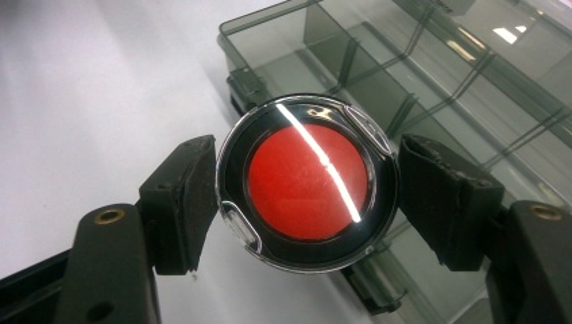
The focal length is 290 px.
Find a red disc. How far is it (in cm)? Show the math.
Location: (306, 172)
Opposite edges: (248, 182), (366, 182)
Span in pixels = 366 - 248 = 118 px
Actual span ≈ 3.5 cm
Depth = focal length · actual span / span in pixels = 290 · 3.5 / 118 = 8.6 cm
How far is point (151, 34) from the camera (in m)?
0.227
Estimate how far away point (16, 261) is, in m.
0.146
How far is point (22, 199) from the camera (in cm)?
16.2
